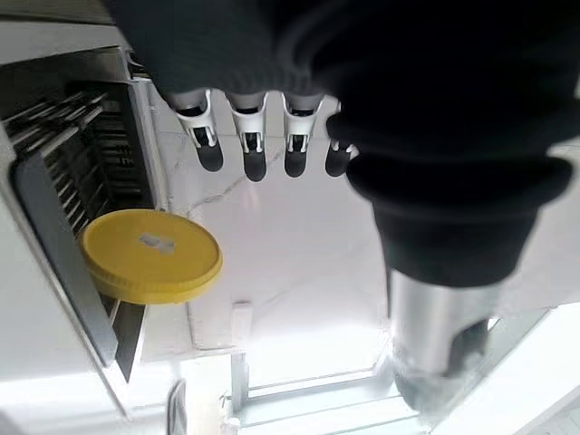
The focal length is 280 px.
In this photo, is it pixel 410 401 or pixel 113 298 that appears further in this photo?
pixel 113 298

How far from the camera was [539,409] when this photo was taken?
1.704 m

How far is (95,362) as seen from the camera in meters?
0.251

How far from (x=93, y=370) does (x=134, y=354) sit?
118mm

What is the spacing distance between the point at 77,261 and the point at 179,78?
209mm

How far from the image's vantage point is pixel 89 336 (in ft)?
0.785

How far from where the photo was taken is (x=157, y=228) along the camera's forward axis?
1.427ft

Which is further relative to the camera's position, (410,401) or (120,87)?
(120,87)

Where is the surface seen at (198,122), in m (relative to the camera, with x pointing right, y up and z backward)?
(-0.043, 0.048, -0.124)

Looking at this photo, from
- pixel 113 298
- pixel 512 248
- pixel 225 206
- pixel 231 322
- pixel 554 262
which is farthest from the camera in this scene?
pixel 554 262

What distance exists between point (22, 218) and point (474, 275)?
0.224 metres

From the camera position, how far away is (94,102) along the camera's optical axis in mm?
375

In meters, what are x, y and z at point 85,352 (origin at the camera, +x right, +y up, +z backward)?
(-0.173, -0.101, -0.233)

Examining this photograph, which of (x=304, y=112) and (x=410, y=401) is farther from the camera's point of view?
(x=304, y=112)

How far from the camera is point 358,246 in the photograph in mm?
948

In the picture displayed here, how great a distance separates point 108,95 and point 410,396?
20.16 inches

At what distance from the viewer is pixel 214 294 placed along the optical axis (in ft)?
2.981

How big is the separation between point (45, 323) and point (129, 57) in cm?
39.2

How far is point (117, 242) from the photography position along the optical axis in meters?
0.377

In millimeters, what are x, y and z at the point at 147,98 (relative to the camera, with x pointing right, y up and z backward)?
(-290, 262, -556)

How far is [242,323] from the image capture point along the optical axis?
0.999m

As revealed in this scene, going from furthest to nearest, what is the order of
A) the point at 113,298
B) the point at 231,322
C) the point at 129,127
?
the point at 231,322 → the point at 129,127 → the point at 113,298

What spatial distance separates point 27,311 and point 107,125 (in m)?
0.369
